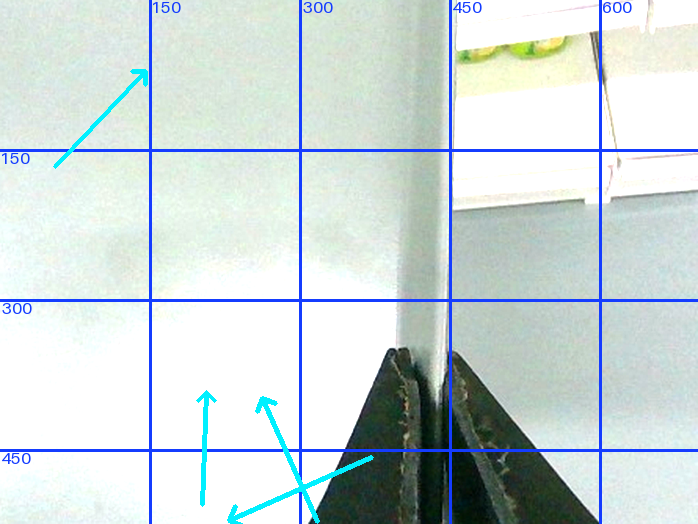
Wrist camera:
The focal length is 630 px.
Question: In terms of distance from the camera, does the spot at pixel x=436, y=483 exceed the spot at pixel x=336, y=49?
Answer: No.

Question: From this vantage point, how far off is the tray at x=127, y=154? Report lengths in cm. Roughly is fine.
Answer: 12

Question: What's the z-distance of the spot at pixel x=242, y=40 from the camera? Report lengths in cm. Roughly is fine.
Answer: 12

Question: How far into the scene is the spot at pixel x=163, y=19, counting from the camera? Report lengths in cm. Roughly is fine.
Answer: 13

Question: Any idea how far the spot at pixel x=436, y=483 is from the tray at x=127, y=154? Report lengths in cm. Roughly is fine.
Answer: 8

